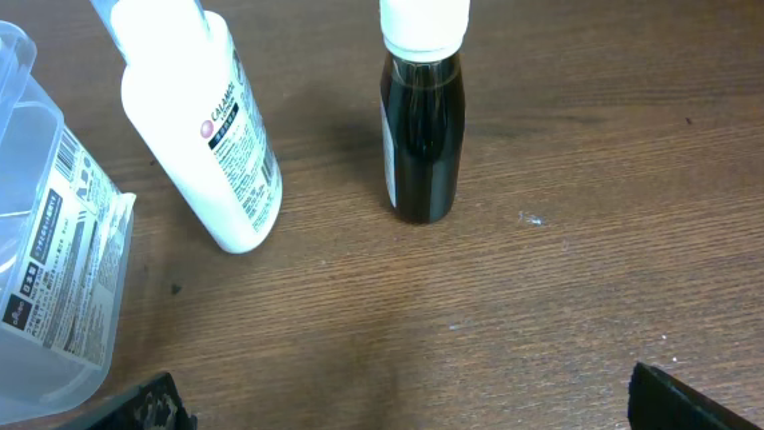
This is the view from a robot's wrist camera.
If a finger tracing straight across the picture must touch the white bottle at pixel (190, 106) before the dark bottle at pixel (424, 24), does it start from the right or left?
left
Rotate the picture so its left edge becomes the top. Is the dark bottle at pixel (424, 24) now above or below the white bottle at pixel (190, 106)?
below
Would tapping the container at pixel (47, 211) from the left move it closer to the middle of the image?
yes
